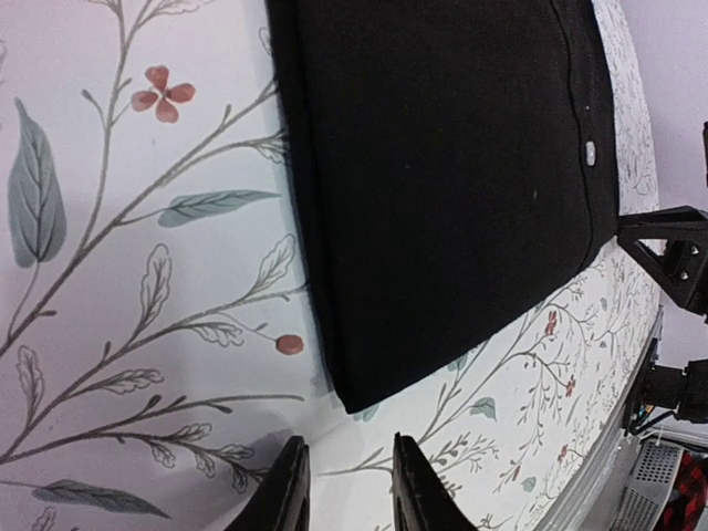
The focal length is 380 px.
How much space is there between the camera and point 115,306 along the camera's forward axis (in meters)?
0.07

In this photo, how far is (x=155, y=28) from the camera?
2.72 inches

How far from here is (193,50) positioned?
2.97 inches

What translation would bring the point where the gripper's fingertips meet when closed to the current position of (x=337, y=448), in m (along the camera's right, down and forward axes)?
(-0.004, 0.006, 0.012)

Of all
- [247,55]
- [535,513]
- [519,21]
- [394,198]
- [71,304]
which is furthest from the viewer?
[535,513]

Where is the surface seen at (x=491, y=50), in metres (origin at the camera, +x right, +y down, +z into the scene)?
(0.060, -0.089, 0.135)

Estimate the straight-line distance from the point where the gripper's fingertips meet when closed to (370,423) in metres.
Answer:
0.02

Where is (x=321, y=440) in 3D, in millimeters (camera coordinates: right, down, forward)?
(-9, 53, 102)

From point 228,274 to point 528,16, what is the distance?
19.2 centimetres

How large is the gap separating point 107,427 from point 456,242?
4.57 inches

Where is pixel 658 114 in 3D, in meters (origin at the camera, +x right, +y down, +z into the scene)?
(0.514, -0.243, 0.450)

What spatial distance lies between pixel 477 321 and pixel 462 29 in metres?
0.11

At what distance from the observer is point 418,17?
4.40 inches

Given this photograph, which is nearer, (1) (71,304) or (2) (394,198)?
(1) (71,304)

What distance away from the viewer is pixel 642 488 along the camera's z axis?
532 millimetres

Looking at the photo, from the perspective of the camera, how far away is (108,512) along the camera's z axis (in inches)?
2.56

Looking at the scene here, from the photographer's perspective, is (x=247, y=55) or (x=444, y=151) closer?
(x=247, y=55)

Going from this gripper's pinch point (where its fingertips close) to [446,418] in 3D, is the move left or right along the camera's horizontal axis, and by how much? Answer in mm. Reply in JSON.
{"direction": "right", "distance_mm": 37}

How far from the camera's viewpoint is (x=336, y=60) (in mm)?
95

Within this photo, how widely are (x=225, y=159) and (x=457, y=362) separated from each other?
4.31 inches

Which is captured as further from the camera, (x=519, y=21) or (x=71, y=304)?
(x=519, y=21)

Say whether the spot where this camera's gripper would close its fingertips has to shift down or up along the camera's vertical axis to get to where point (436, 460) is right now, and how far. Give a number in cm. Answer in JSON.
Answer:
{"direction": "down", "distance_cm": 2.9}

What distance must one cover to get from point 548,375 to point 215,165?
0.677 feet

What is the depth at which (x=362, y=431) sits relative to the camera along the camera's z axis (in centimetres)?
11.1

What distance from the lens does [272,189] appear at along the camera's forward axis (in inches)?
3.57

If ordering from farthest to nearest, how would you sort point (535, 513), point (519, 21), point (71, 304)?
1. point (535, 513)
2. point (519, 21)
3. point (71, 304)
